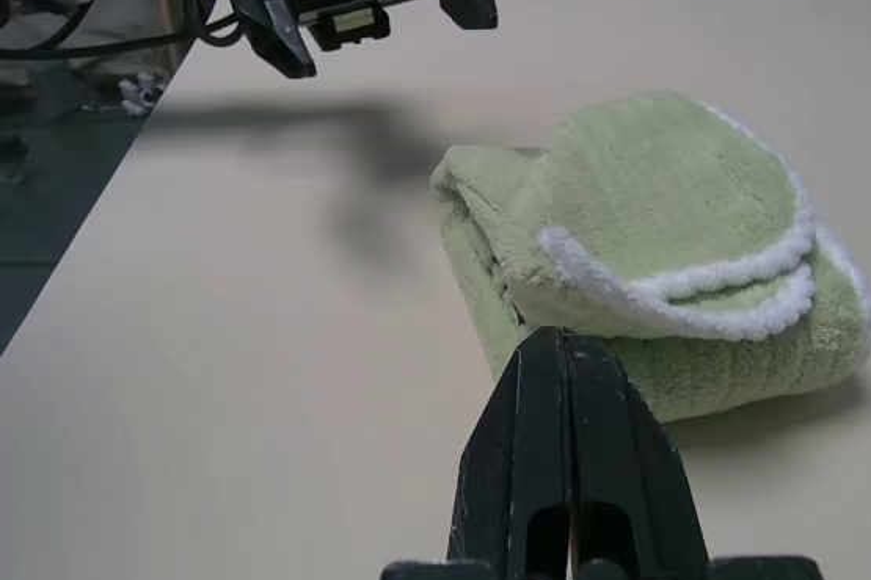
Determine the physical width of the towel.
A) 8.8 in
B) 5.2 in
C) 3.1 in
B

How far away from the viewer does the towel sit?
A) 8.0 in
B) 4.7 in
A

